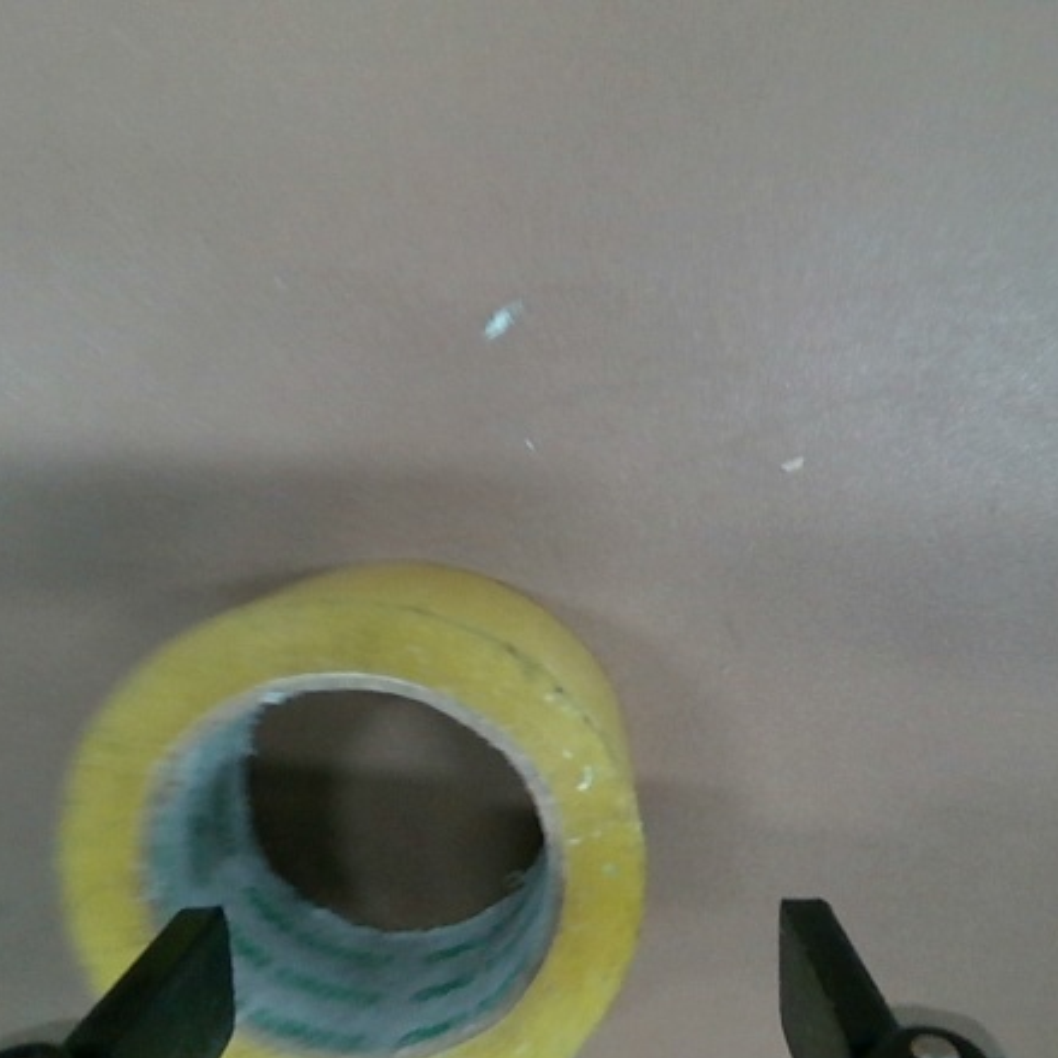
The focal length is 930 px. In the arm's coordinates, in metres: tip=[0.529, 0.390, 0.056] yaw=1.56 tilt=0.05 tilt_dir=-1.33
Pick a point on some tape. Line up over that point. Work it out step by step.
Tape: pixel (373, 1032)
Spot straight below the gripper: (527, 822)
Error right in the image ≈ -0.029 m
Error up in the image ≈ -0.030 m
Image right, in the arm's axes = (cos(yaw), sin(yaw)) = (cos(1.56), sin(1.56)) = (0.011, 1.000)
Image up, in the arm's axes = (-sin(yaw), cos(yaw)) = (-1.000, 0.011)
Move = error right · image right + error up · image up = -0.029 · (0.011, 1.000) + (-0.030) · (-1.000, 0.011) = (0.030, -0.029) m
Target = tip + move = (0.529, 0.390) + (0.030, -0.029) = (0.559, 0.361) m
Length of the move = √(0.030² + (-0.029)²) = 0.042 m
Lined up to begin with (within 0.02 m)? 0.042 ≥ 0.02, so no
